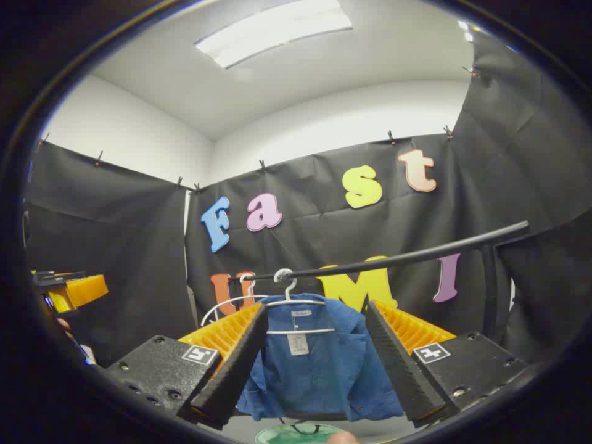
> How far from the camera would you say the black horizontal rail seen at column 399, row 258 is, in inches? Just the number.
9.8
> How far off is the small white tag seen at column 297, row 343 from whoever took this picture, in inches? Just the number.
16.9
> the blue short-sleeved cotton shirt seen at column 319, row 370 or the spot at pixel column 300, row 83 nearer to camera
blue short-sleeved cotton shirt seen at column 319, row 370
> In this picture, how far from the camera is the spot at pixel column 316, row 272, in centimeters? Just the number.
38.8
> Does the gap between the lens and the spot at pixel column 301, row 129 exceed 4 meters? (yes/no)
No.
